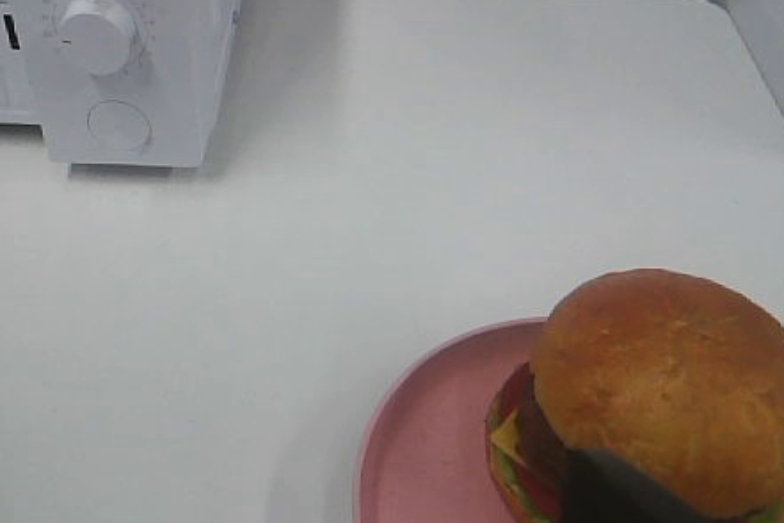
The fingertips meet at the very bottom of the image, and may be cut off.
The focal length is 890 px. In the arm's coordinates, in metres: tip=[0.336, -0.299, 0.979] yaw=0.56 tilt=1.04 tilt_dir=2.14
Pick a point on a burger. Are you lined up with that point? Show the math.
Burger: at (667, 386)
Where the gripper would land if lowered straight down: below the picture
Offset right in the picture ≈ 0.115 m
Offset up in the picture ≈ 0.087 m
Picture right, in the arm's axes = (cos(yaw), sin(yaw)) = (cos(0.56), sin(0.56)) = (0.847, 0.531)
Picture up, in the arm's axes = (-sin(yaw), cos(yaw)) = (-0.531, 0.847)
Move = offset right · picture right + offset up · picture up = 0.115 · (0.847, 0.531) + 0.087 · (-0.531, 0.847) = (0.051, 0.135) m
Target = tip + move = (0.336, -0.299) + (0.051, 0.135) = (0.387, -0.164) m
Distance to move = √(0.051² + 0.135²) = 0.144 m
Lined up (within 0.02 m)? 0.144 ≥ 0.02, so no
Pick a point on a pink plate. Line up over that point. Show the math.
Pink plate: at (427, 482)
Where the gripper would land if lowered straight down: below the picture
Offset right in the picture ≈ 0.064 m
Offset up in the picture ≈ 0.113 m
Picture right, in the arm's axes = (cos(yaw), sin(yaw)) = (cos(0.56), sin(0.56)) = (0.847, 0.531)
Picture up, in the arm's axes = (-sin(yaw), cos(yaw)) = (-0.531, 0.847)
Move = offset right · picture right + offset up · picture up = 0.064 · (0.847, 0.531) + 0.113 · (-0.531, 0.847) = (-0.006, 0.130) m
Target = tip + move = (0.336, -0.299) + (-0.006, 0.130) = (0.330, -0.169) m
Distance to move = √((-0.006)² + 0.130²) = 0.130 m
Lined up already (within 0.02 m)? 0.130 ≥ 0.02, so no
